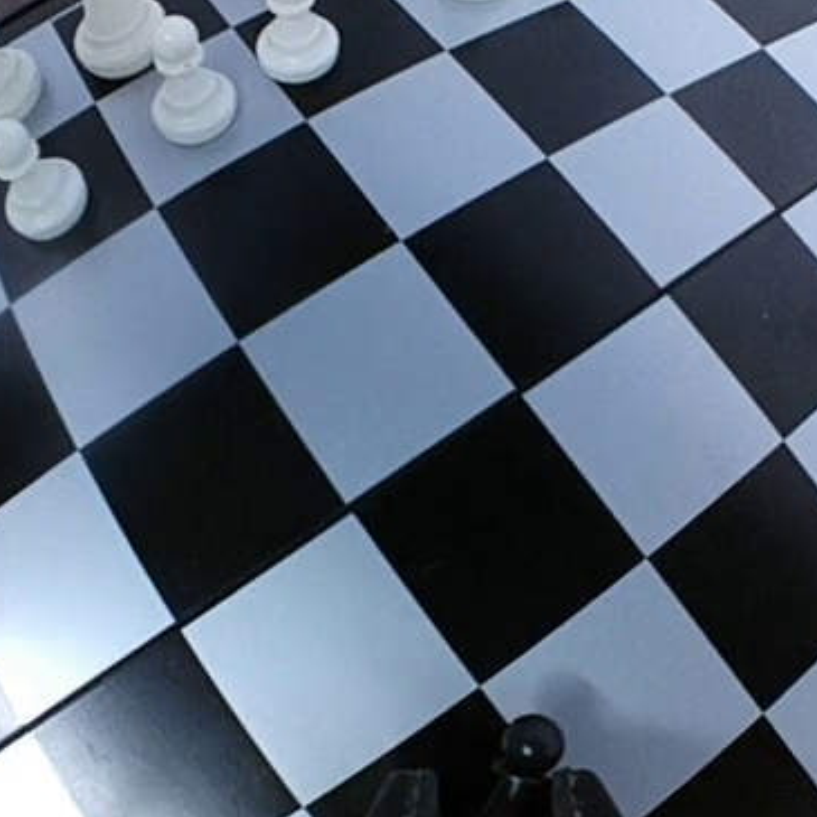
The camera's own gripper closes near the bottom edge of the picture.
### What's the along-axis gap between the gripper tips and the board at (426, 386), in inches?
1.8 in.

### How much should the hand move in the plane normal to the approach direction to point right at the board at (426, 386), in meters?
0.010 m left, 0.042 m up.

